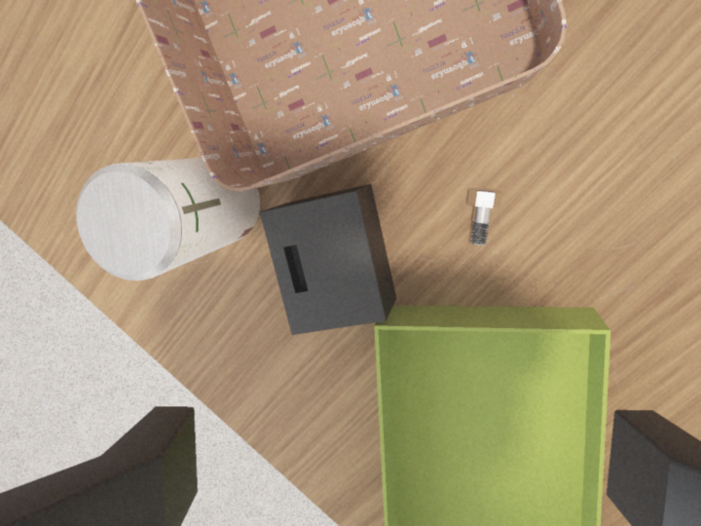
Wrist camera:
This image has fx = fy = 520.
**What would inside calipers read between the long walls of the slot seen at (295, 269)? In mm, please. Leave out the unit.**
10

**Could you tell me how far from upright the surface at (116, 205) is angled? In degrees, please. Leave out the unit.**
90

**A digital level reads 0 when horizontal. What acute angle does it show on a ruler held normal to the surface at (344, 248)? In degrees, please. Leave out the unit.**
90

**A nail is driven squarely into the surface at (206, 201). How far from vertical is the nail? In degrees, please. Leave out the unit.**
90

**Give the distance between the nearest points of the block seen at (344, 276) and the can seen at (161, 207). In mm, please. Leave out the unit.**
18

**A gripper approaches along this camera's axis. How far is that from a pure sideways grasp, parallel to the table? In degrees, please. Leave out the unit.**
72

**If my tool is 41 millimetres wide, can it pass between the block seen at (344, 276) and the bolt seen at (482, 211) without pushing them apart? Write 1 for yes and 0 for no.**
1

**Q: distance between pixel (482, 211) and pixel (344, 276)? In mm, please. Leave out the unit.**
102

